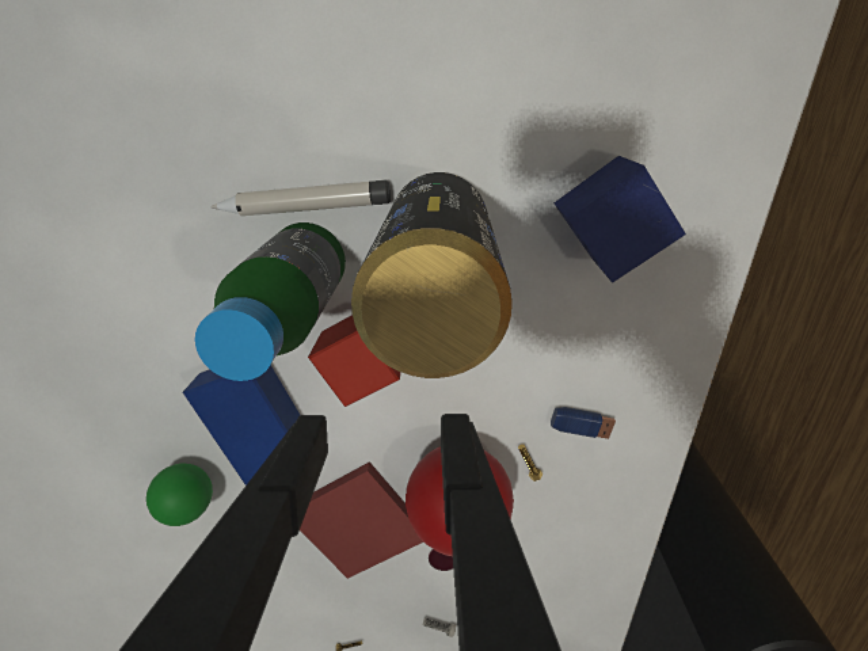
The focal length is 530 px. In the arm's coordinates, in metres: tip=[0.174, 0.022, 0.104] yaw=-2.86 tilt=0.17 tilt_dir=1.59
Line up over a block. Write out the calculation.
Block: pixel (620, 217)
Spot straight below the gripper: (404, 331)
Offset right in the picture ~ 0.096 m
Offset up in the picture ~ 0.017 m
Picture right, in the arm's axes = (cos(yaw), sin(yaw)) = (cos(-2.86), sin(-2.86)) = (-0.961, -0.278)
Picture up, in the arm's axes = (-sin(yaw), cos(yaw)) = (0.278, -0.961)
Move = offset right * picture right + offset up * picture up = 0.096 * (-0.961, -0.278) + 0.017 * (0.278, -0.961) = (-0.088, -0.043) m
Goal = tip + move = (0.174, 0.022) + (-0.088, -0.043) = (0.086, -0.021) m
Distance to move = sqrt((-0.088)**2 + (-0.043)**2) = 0.098 m
Already lined up (within 0.02 m)? 0.098 >= 0.02, so no
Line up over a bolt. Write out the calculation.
Bolt: pixel (533, 471)
Spot straight below the gripper: (404, 331)
Offset right in the picture ~ 0.073 m
Offset up in the picture ~ -0.159 m
Picture right, in the arm's axes = (cos(yaw), sin(yaw)) = (cos(-2.86), sin(-2.86)) = (-0.961, -0.278)
Picture up, in the arm's axes = (-sin(yaw), cos(yaw)) = (0.278, -0.961)
Move = offset right * picture right + offset up * picture up = 0.073 * (-0.961, -0.278) + (-0.159) * (0.278, -0.961) = (-0.114, 0.133) m
Goal = tip + move = (0.174, 0.022) + (-0.114, 0.133) = (0.060, 0.155) m
Distance to move = sqrt((-0.114)**2 + 0.133**2) = 0.175 m
Already lined up (within 0.02 m)? 0.175 >= 0.02, so no
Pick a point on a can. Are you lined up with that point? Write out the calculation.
Can: pixel (433, 281)
Spot straight below the gripper: (404, 331)
Offset right in the picture ~ 0.010 m
Offset up in the picture ~ 0.017 m
Picture right, in the arm's axes = (cos(yaw), sin(yaw)) = (cos(-2.86), sin(-2.86)) = (-0.961, -0.278)
Picture up, in the arm's axes = (-sin(yaw), cos(yaw)) = (0.278, -0.961)
Move = offset right * picture right + offset up * picture up = 0.010 * (-0.961, -0.278) + 0.017 * (0.278, -0.961) = (-0.005, -0.019) m
Goal = tip + move = (0.174, 0.022) + (-0.005, -0.019) = (0.169, 0.003) m
Distance to move = sqrt((-0.005)**2 + (-0.019)**2) = 0.01965 m
Lined up (within 0.02 m)? 0.01965 < 0.02, so yes
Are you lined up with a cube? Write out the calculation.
Cube: pixel (349, 364)
Spot straight below the gripper: (404, 331)
Offset right in the picture ~ -0.039 m
Offset up in the picture ~ -0.065 m
Picture right, in the arm's axes = (cos(yaw), sin(yaw)) = (cos(-2.86), sin(-2.86)) = (-0.961, -0.278)
Picture up, in the arm's axes = (-sin(yaw), cos(yaw)) = (0.278, -0.961)
Move = offset right * picture right + offset up * picture up = -0.039 * (-0.961, -0.278) + (-0.065) * (0.278, -0.961) = (0.019, 0.073) m
Goal = tip + move = (0.174, 0.022) + (0.019, 0.073) = (0.193, 0.095) m
Distance to move = sqrt(0.019**2 + 0.073**2) = 0.075 m
Lined up (within 0.02 m)? 0.075 >= 0.02, so no
